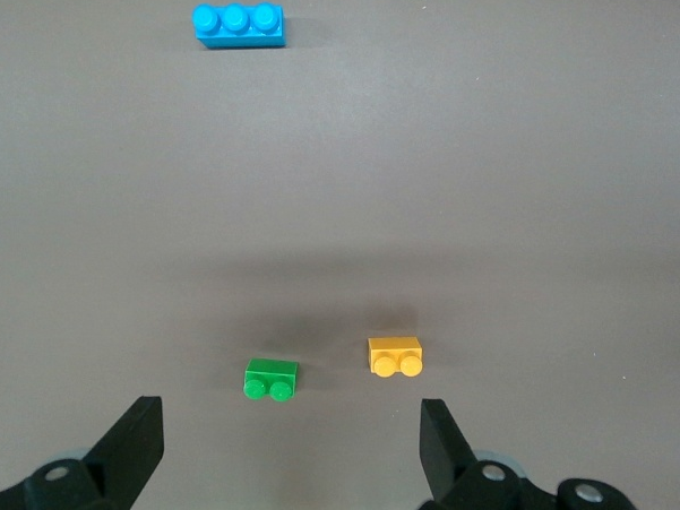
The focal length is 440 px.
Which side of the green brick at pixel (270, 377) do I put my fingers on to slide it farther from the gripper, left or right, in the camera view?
Right.

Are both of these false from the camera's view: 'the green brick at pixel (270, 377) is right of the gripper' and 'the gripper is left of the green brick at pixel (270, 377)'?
Yes.

